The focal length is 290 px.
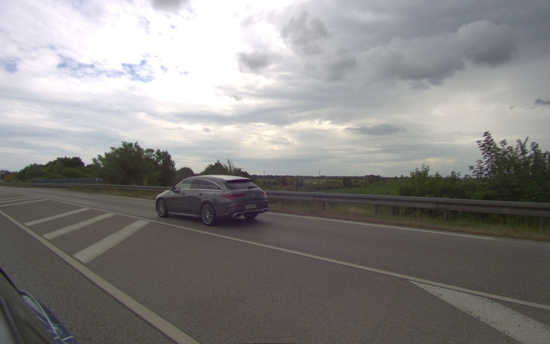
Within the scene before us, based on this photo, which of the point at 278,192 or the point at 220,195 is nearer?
the point at 278,192

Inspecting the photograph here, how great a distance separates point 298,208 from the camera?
7.06m

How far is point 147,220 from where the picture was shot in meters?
9.30

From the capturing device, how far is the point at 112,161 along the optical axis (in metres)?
28.8

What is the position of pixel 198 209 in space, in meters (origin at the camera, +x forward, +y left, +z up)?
(8.50, 2.15, -1.11)

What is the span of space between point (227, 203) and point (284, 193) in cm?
159

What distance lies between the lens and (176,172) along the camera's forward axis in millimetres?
33188

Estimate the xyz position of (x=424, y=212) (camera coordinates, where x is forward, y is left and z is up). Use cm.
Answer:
(905, -487, -128)

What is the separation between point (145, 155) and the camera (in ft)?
112

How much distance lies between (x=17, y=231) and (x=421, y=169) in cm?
1210

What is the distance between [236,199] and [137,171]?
2442 cm

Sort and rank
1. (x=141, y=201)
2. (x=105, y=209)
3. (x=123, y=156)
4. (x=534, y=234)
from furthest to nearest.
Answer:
1. (x=123, y=156)
2. (x=141, y=201)
3. (x=105, y=209)
4. (x=534, y=234)

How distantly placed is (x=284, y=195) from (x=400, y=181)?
206 inches

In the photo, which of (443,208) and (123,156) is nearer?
(443,208)

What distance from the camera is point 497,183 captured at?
875 centimetres

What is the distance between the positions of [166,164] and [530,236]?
103 feet

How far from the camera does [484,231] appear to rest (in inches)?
264

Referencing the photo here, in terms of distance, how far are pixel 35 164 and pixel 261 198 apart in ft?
264

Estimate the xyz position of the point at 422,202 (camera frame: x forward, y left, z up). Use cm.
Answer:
(807, -430, -85)

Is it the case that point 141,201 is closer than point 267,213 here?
No

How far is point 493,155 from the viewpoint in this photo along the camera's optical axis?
9.34 meters

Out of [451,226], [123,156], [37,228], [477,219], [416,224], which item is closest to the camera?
[451,226]

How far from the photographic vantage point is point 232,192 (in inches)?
298
